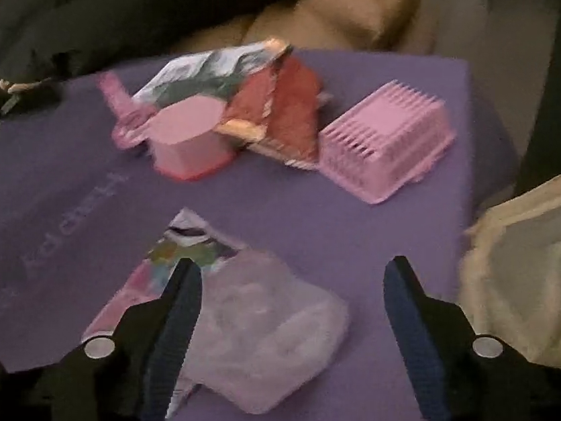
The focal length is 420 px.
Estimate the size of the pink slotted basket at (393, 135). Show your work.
Real size ≈ 8.7 cm
Opposite edges: (333, 181), (442, 102)
Size in the image = √((442 − 333)² + (181 − 102)²) = 135 px
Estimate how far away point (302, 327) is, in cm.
19.0
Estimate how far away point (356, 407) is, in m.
0.155
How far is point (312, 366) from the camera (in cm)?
17.4
